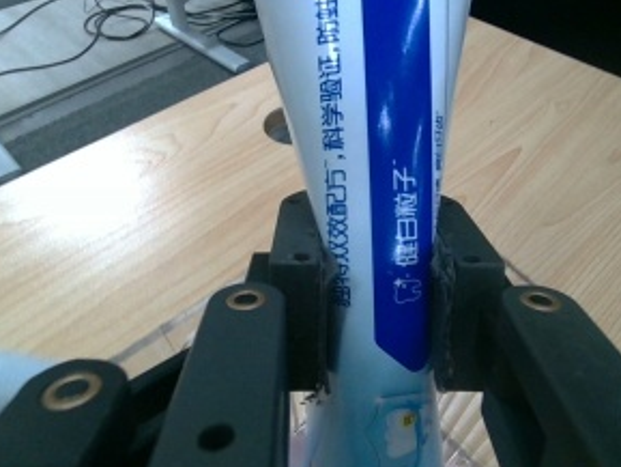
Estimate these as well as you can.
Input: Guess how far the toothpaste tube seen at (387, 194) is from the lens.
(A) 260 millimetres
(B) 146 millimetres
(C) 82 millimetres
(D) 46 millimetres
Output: (C) 82 millimetres
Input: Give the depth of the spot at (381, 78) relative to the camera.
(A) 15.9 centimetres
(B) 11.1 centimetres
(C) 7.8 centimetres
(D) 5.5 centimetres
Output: (C) 7.8 centimetres
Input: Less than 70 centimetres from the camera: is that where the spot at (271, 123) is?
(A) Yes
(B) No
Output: (A) Yes
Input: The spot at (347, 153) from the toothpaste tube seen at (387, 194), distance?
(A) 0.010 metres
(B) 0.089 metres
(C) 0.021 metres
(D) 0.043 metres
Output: (A) 0.010 metres
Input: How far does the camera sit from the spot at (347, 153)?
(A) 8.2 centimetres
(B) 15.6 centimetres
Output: (A) 8.2 centimetres
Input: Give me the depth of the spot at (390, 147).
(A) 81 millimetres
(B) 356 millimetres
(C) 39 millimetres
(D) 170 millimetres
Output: (A) 81 millimetres
